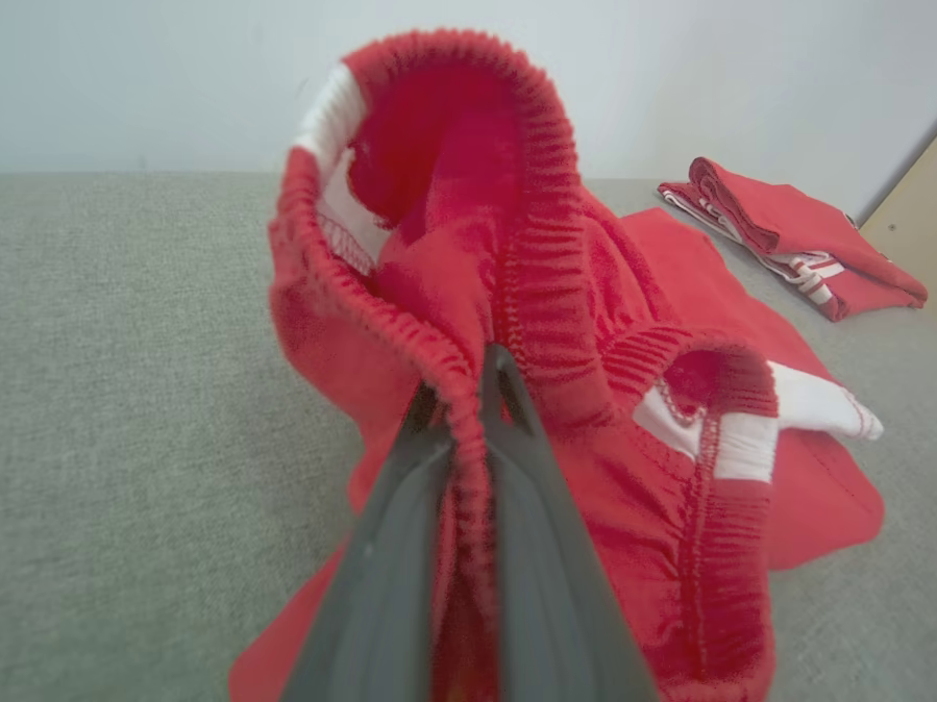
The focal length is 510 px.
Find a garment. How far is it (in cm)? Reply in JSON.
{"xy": [795, 231], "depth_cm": 36.1}
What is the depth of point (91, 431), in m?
0.14
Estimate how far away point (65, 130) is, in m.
0.37
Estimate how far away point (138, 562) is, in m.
0.12
